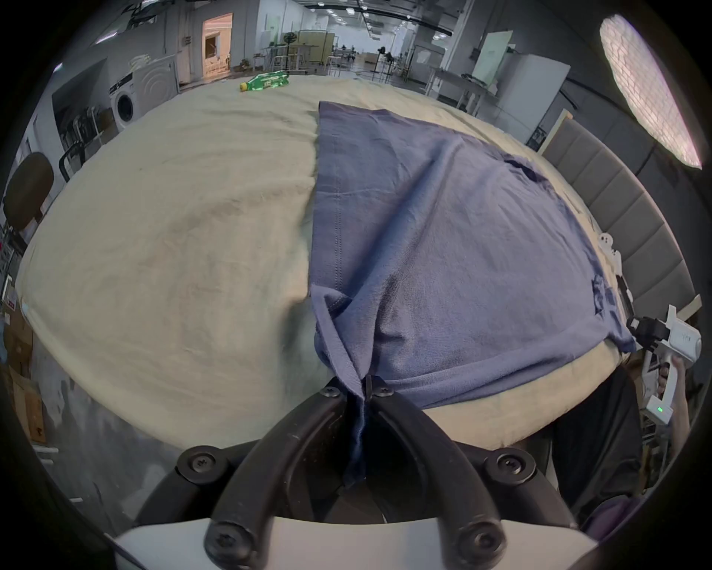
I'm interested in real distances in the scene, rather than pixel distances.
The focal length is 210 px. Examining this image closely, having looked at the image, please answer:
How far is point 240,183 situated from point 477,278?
23.7 centimetres

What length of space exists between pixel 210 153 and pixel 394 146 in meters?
0.24

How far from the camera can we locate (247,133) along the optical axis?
0.728 feet

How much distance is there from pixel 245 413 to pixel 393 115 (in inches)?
18.72

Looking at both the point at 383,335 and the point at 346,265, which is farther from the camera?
the point at 346,265

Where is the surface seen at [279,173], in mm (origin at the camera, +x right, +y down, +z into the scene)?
(-76, -112, 182)

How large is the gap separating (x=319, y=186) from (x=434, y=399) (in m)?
0.20

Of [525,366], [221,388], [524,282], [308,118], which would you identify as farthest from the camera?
[308,118]

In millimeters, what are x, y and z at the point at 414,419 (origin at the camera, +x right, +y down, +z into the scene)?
(21, 48, 65)

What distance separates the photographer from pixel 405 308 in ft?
0.46

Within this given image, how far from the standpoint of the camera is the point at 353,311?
4.89 inches

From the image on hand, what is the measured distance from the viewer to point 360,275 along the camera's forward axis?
14.6 centimetres

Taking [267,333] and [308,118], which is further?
[308,118]

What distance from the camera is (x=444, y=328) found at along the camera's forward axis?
140 mm

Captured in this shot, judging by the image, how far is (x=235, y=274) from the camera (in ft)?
0.43

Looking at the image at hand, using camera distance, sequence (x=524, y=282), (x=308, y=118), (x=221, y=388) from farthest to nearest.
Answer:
1. (x=308, y=118)
2. (x=524, y=282)
3. (x=221, y=388)

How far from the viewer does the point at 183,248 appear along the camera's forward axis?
129 millimetres

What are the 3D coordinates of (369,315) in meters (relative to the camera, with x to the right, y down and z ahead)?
(0.008, 0.017, 0.124)

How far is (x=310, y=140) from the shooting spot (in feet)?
0.73

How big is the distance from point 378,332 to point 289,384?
63 mm

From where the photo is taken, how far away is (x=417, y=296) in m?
0.15

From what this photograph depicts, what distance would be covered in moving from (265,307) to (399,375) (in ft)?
0.31

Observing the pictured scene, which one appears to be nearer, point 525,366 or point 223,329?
point 223,329
